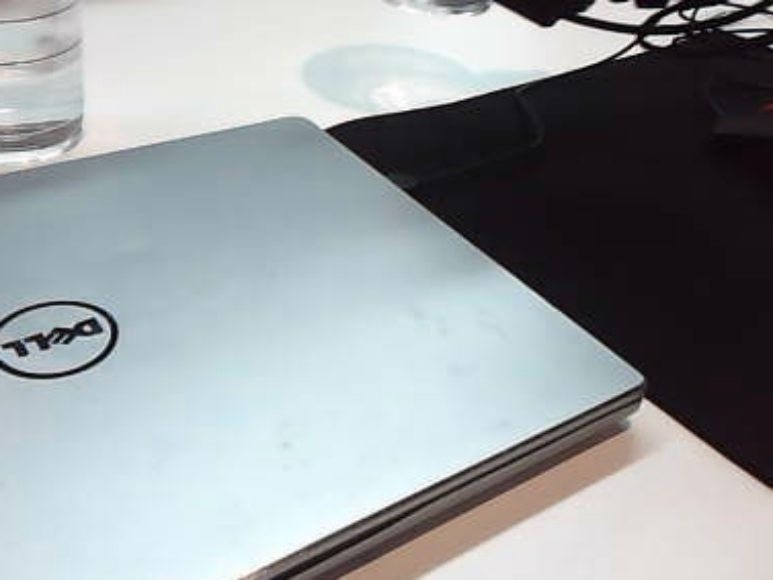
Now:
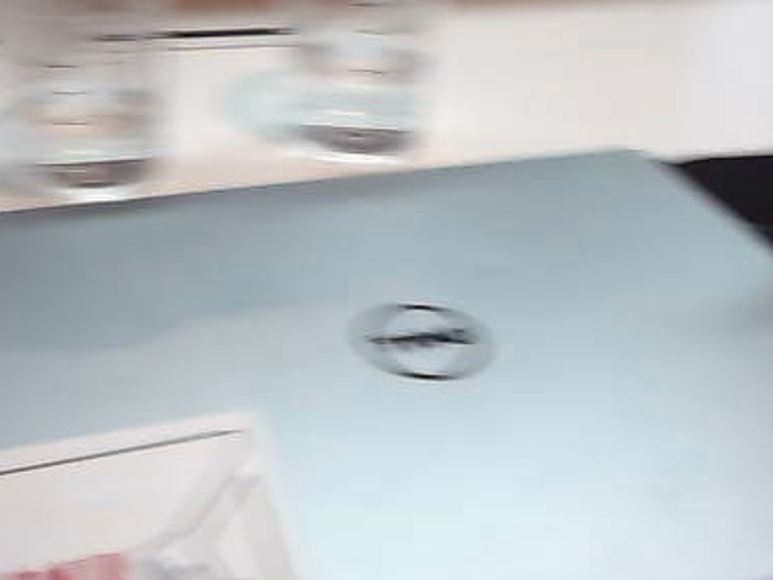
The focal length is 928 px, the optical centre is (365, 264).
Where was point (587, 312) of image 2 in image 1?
[228, 283]
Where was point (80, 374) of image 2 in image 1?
out of view
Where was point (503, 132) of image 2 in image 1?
[173, 113]
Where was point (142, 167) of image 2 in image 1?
out of view
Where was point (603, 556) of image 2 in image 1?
[217, 522]
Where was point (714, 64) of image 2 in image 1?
[387, 27]
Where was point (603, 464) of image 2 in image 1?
[227, 430]
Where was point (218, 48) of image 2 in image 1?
out of view
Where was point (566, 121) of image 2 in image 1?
[239, 96]
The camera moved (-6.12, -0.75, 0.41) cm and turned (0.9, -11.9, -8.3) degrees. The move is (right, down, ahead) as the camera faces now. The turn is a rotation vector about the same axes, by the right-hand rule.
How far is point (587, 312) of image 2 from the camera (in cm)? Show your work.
Match in image 1: (228, 283)
Lens distortion: small
Corrected for the turn = (228, 283) rotated by (-0.9, 11.9, 8.3) degrees = (419, 291)
Shift in x = 419 - 587 = -168 px
Pixels from centre = 419 - 365 = 54 px
Depth = (focal length * move right - pixels from centre * move ahead) / shift = (928 * (-6.12) - 54 * 0.41) / (-168) = (-5679.36 - 22.14) / (-168) = -5701.5 / (-168) = 33.9 cm
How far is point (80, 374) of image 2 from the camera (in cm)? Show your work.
Match in image 1: out of view, so can't triangulate
Depth by eye ≈ 29.6 cm
